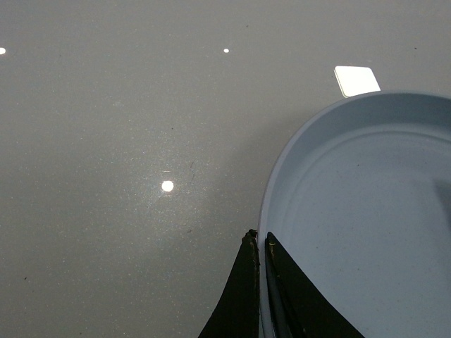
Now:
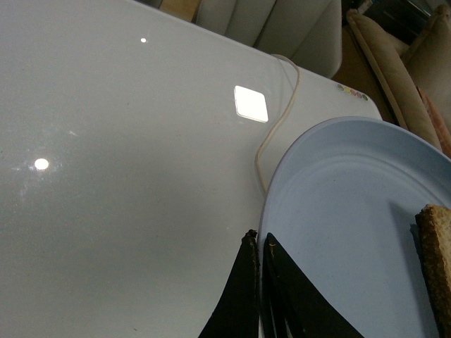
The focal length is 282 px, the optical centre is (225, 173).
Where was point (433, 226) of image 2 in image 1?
out of view
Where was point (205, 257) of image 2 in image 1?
out of view
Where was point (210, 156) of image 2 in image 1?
out of view
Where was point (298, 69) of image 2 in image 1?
out of view
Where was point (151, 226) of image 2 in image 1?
out of view
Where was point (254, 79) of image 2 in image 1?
out of view
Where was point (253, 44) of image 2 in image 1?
out of view
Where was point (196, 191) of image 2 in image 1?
out of view
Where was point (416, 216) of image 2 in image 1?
out of view
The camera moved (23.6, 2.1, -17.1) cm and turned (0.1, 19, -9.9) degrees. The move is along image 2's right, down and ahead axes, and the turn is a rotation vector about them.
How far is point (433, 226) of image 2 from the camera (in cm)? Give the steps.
In image 1: out of view, so can't triangulate
Depth by eye ≈ 15.6 cm
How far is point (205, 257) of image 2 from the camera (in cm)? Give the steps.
In image 1: out of view, so can't triangulate
Depth by eye ≈ 37.8 cm
